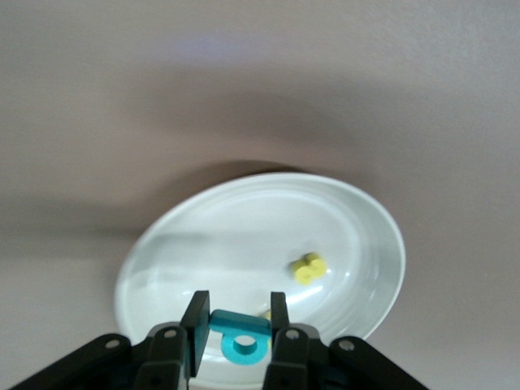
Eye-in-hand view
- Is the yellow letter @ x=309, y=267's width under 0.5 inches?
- No
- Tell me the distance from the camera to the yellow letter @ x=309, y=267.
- I'd estimate 9.1 inches.
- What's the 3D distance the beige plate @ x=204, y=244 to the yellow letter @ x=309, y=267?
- About 3.1 inches apart.
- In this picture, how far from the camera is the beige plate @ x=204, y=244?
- 8.3 inches, roughly.
